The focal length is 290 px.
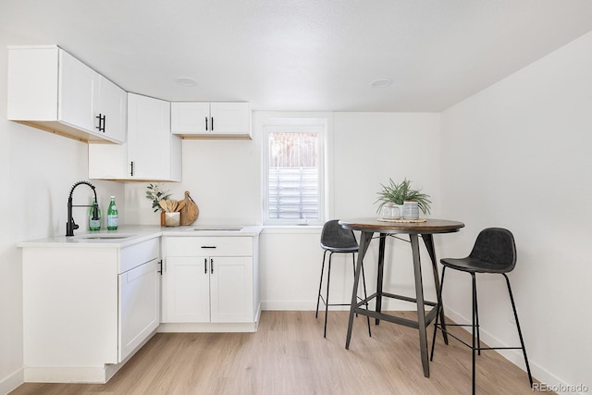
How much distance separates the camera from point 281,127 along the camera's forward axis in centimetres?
349

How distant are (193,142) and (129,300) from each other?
1.78 m

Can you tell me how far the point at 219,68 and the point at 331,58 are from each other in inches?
33.5

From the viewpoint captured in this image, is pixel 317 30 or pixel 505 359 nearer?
pixel 317 30

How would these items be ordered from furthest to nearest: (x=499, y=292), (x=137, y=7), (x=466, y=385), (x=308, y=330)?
(x=308, y=330)
(x=499, y=292)
(x=466, y=385)
(x=137, y=7)

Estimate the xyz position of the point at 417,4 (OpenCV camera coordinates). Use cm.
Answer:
(61, -98, 146)

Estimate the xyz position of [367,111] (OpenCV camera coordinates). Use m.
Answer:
(0.82, -0.98, 3.32)

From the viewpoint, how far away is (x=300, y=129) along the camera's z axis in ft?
11.5

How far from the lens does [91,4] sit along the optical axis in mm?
1484

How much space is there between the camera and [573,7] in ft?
4.82

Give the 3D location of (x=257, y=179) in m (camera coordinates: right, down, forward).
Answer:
(-0.44, -0.20, 3.30)

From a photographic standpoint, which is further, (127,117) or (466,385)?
(127,117)

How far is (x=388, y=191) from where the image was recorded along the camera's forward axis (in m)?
3.30

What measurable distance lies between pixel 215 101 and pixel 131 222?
1.63m

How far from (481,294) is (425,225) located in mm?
1091

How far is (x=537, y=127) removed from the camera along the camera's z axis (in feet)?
6.71

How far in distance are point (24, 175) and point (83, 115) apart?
0.56m

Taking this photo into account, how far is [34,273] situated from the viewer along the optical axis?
194 centimetres

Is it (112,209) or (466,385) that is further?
(112,209)

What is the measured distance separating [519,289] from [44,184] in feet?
11.9

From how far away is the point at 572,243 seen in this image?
181 cm

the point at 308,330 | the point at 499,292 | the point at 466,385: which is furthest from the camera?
the point at 308,330

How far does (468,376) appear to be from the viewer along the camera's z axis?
2.04m
